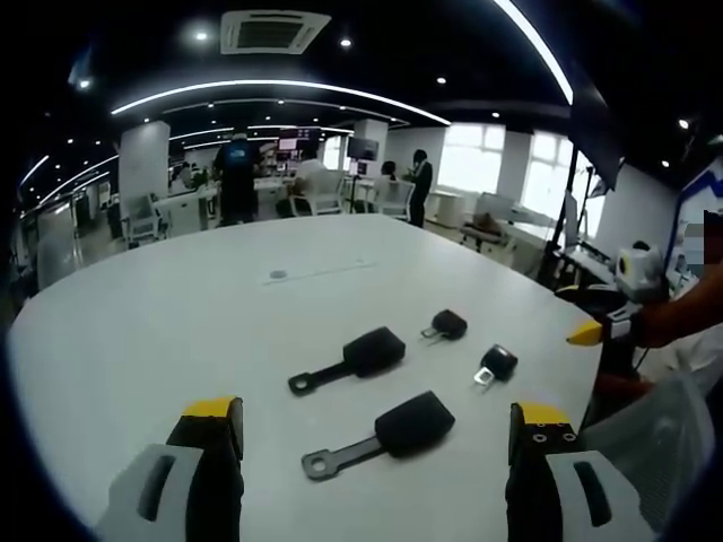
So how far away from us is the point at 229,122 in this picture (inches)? 164.9 inches
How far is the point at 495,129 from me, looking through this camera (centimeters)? 375.1 centimeters
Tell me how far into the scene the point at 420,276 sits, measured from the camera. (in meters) 0.622 meters
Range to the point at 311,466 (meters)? 0.178 meters
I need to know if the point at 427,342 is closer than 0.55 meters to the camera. yes
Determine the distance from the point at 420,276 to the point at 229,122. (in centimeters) 674.9 centimeters
